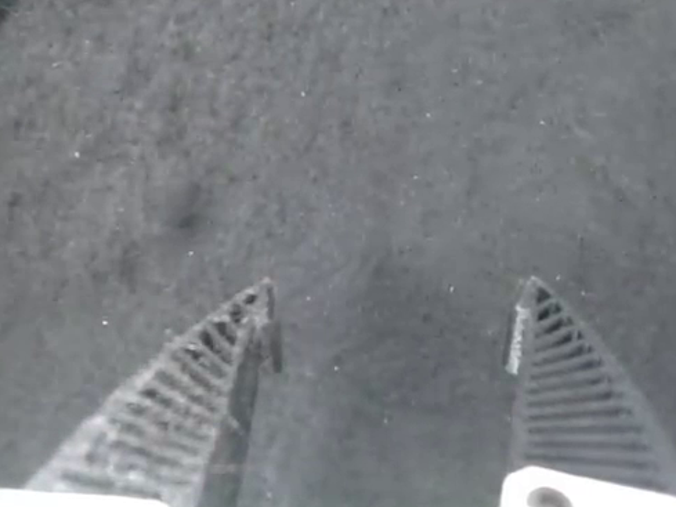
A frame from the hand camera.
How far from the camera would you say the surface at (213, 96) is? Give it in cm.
15.7 centimetres

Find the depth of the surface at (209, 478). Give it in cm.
8.7 centimetres

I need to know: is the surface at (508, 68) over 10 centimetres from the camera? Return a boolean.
true

